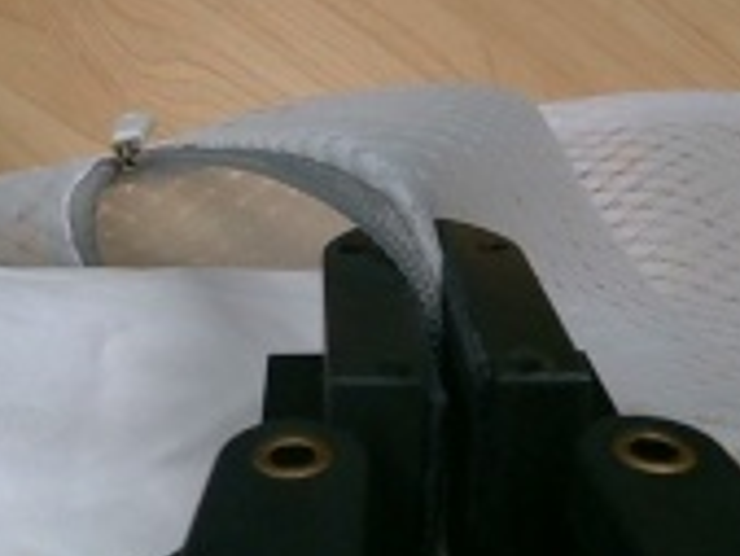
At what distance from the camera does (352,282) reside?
9.5 centimetres

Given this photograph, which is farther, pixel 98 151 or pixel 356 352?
pixel 98 151

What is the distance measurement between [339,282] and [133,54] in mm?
215

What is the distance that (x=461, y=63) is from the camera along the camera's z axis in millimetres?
288

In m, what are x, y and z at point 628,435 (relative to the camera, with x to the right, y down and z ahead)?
(0.019, 0.012, 0.072)

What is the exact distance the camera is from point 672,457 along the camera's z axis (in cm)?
7.1

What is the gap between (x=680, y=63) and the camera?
0.952 feet

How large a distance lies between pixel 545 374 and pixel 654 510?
0.050 ft

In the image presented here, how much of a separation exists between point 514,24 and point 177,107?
10.8cm

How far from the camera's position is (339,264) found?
100mm

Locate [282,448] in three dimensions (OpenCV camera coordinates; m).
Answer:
(-0.007, 0.013, 0.072)

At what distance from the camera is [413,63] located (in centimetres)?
28.8

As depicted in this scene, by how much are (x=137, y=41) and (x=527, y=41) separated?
0.120 meters

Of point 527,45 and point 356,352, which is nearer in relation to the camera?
point 356,352

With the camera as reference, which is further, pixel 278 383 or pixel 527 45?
pixel 527 45

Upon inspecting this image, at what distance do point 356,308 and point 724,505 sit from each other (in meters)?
0.037

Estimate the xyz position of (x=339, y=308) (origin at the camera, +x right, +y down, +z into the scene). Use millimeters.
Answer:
(-3, 3, 90)

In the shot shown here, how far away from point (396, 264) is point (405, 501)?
31 mm

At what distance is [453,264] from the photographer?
9.7cm

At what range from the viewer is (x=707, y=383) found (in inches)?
9.35

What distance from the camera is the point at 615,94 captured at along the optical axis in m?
0.283
